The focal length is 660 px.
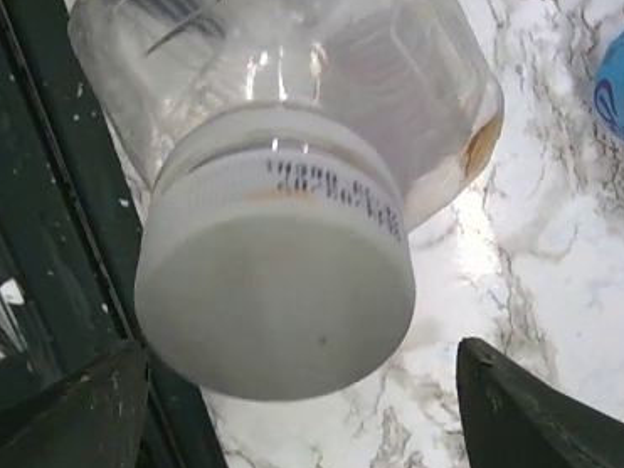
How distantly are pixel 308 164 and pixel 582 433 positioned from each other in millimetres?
51

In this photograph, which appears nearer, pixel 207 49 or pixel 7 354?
pixel 207 49

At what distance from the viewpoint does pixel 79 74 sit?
34.7 cm

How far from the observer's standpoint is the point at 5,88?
1.146ft

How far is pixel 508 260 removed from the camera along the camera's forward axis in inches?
14.80

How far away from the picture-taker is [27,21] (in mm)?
337

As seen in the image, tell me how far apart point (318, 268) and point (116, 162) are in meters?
0.30

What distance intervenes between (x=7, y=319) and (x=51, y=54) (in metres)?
0.16

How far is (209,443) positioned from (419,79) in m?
0.37

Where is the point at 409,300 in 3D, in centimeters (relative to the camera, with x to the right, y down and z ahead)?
(1.4, 1.0, 9.4)

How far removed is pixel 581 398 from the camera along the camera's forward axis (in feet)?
1.35

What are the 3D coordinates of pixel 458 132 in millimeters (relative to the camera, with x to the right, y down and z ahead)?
(28, -20, 129)

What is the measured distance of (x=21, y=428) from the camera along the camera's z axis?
0.09 m

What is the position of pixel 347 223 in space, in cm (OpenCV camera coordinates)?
(0.5, -0.1, 8.4)

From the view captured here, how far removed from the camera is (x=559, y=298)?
385 millimetres

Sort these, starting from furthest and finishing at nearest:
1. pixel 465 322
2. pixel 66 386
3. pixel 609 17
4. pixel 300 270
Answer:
pixel 465 322 → pixel 609 17 → pixel 66 386 → pixel 300 270

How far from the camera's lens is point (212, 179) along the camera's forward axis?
0.09m

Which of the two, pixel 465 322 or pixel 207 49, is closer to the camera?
pixel 207 49

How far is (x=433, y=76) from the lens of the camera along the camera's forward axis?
0.401 ft

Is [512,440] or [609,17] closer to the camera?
[512,440]

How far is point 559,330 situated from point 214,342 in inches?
13.53

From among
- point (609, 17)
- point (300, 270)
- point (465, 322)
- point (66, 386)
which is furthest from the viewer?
point (465, 322)

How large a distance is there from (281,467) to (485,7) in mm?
310
